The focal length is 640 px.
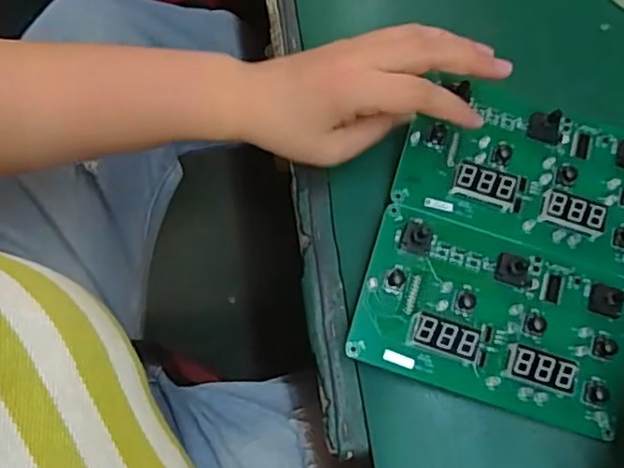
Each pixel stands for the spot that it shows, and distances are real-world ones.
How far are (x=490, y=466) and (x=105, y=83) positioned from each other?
0.320 m

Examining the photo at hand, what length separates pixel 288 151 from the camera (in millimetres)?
387

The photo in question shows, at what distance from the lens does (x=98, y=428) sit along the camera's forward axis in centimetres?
25.9

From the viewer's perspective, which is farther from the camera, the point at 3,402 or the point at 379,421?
the point at 379,421

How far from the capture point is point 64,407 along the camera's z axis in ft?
0.820

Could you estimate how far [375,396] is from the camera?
1.313ft

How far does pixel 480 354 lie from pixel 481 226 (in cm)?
8.2

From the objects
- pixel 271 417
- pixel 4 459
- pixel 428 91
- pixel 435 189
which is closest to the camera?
pixel 4 459

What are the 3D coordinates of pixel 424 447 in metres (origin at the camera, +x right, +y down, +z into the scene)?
(0.069, 0.131, 0.391)

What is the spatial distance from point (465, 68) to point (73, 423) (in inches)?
10.97

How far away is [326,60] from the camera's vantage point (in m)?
0.374

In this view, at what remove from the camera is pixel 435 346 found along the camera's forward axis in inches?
14.67

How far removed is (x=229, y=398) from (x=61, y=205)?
230mm

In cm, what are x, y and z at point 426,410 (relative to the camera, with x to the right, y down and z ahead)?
(7.2, 11.0, 39.8)

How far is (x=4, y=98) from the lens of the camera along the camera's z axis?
0.349 metres

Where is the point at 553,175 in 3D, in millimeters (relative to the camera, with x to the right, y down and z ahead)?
(158, -38, 420)

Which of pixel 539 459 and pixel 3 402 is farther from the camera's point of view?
pixel 539 459

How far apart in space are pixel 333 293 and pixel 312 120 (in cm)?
11.6

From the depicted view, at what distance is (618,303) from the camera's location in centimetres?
38.8

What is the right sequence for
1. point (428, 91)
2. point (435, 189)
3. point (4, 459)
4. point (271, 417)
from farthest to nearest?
point (271, 417)
point (435, 189)
point (428, 91)
point (4, 459)

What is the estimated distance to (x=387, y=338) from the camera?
38.3 centimetres

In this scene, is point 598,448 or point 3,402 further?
point 598,448

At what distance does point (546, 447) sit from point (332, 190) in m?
0.208
